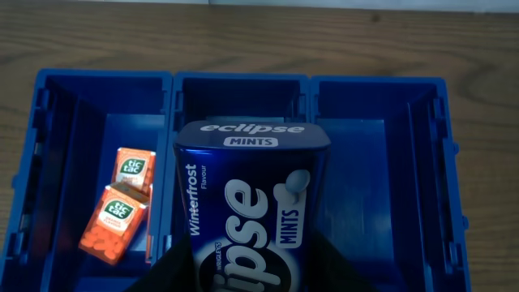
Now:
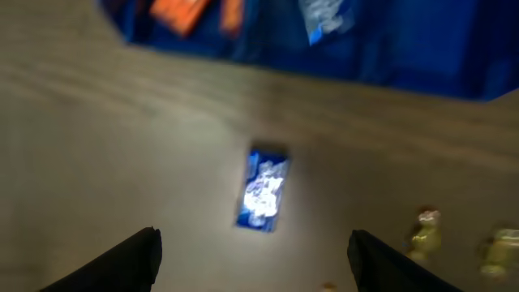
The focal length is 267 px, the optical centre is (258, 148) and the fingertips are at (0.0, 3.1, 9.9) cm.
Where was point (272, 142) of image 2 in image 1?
out of view
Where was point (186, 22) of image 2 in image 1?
[113, 254]
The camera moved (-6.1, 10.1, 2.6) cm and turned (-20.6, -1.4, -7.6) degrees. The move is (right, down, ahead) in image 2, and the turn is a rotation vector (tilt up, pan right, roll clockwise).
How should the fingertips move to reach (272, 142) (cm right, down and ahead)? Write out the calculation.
Match in image 1: out of view, so can't triangulate
Depth ≈ 25.8 cm
Right of the camera = (x - centre x) * depth / focal length = (272 - 258) * 25.8 / 267 = 1.4 cm
Down from the camera = (y - centre y) * depth / focal length = (142 - 148) * 25.8 / 267 = -0.6 cm
Offset = (right, down, depth) - fingertips = (1.4, -0.6, 25.8) - (0.0, 3.1, 9.9) = (1.4, -3.7, 15.9) cm
Would the fingertips close on that exact spot? no
